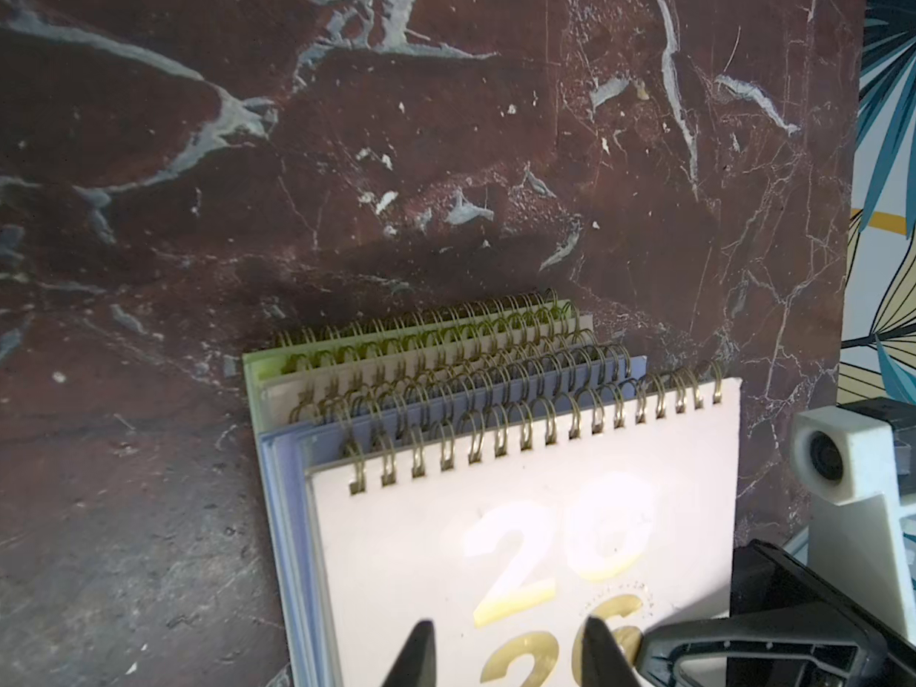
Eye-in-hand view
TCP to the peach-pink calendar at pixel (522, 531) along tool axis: 6.1 cm.
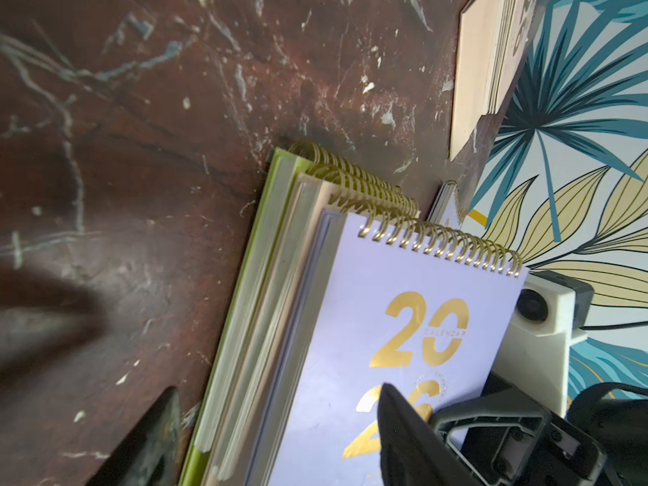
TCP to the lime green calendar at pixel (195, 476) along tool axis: 2.3 cm.
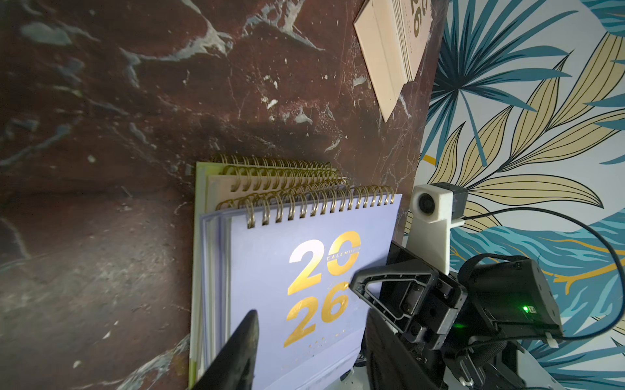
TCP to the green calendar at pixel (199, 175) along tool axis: 6.8 cm.
